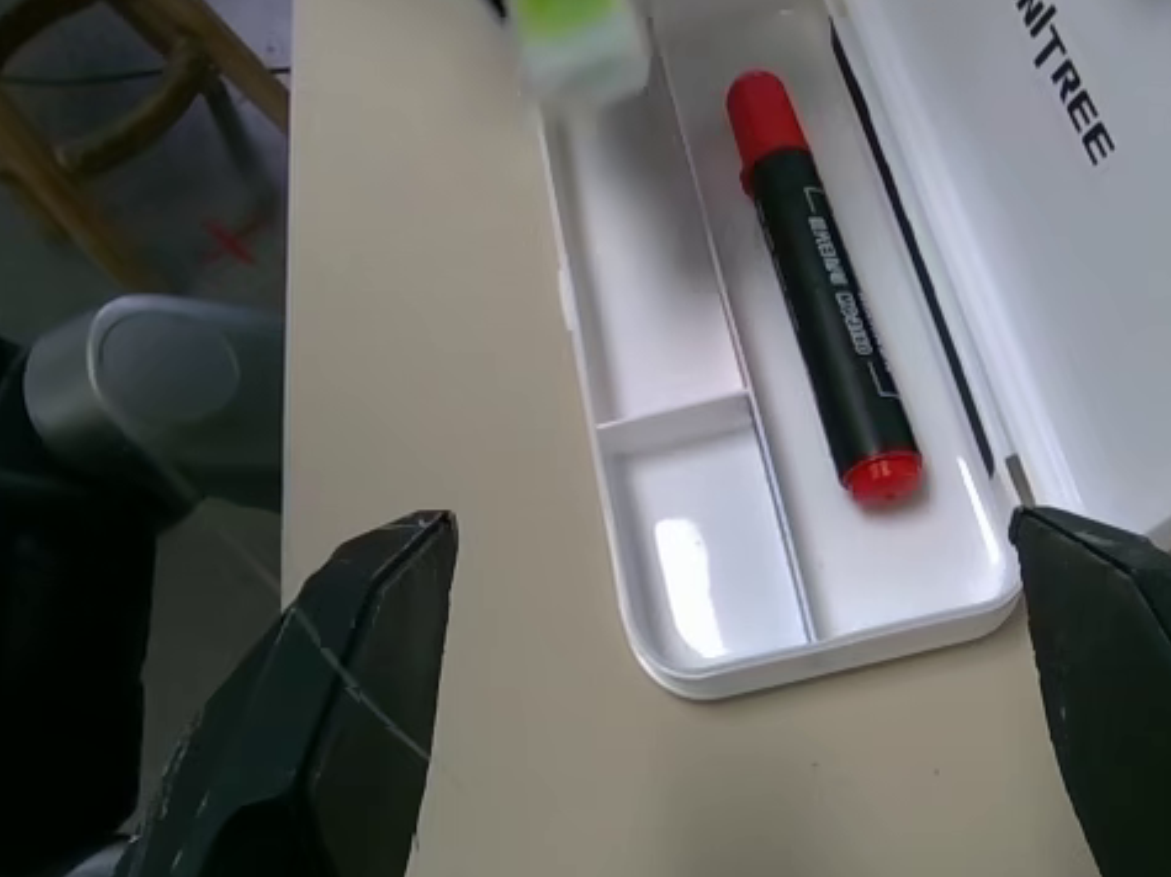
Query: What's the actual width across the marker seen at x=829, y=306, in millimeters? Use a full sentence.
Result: The real-world width of the marker seen at x=829, y=306 is close to 16 mm.
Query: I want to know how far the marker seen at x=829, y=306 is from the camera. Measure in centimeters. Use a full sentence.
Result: The marker seen at x=829, y=306 appears at a camera distance of 22.4 cm.
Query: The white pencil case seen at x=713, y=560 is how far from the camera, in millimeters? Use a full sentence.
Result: Looking through the camera, the white pencil case seen at x=713, y=560 is about 216 mm away.
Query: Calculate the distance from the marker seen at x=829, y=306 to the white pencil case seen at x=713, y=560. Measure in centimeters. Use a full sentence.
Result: Measured point to point, the marker seen at x=829, y=306 and the white pencil case seen at x=713, y=560 are 6.4 cm apart.
